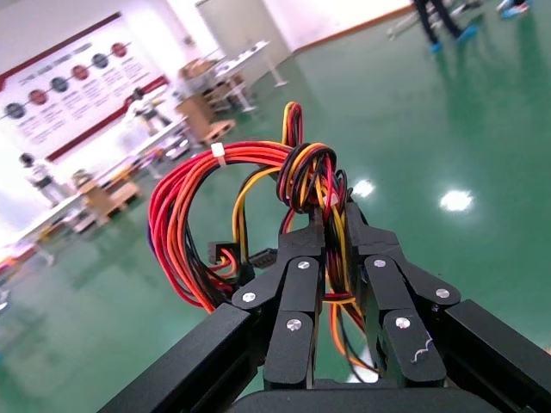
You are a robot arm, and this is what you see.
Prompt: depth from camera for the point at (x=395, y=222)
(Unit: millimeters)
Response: I'd say 2482 mm.

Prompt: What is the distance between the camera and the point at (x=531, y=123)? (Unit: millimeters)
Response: It's about 2515 mm away.

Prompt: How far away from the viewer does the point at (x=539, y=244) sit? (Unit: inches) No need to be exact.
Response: Approximately 68 in.

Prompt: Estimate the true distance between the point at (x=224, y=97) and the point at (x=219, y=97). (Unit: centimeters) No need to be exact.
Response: The distance is about 11 cm.

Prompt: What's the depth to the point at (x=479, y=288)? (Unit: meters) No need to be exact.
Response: Depth: 1.72 m.

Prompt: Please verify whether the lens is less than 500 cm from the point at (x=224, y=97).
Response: no

